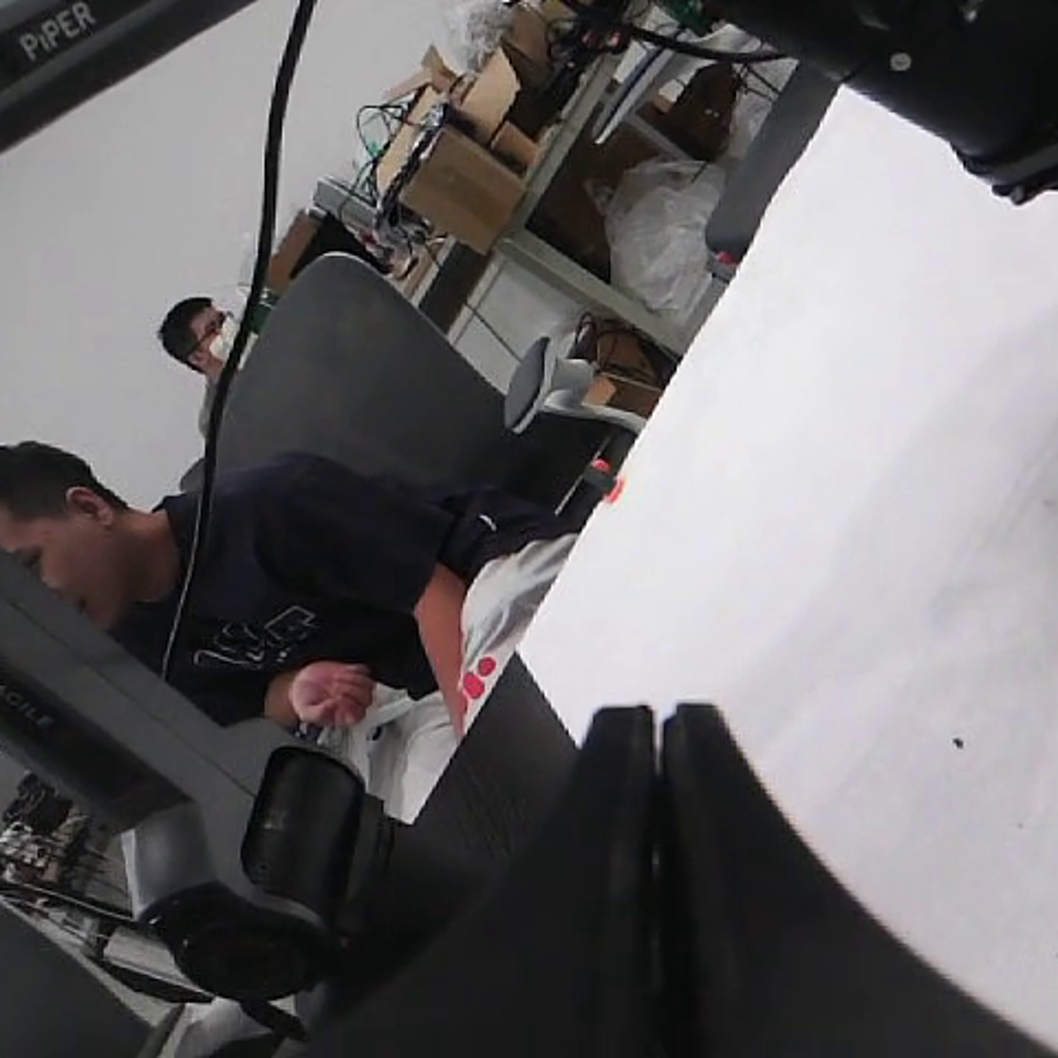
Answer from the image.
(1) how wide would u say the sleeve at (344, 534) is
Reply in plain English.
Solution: It's about 0.23m across.
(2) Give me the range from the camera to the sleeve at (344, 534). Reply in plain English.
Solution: 1.36m or so.
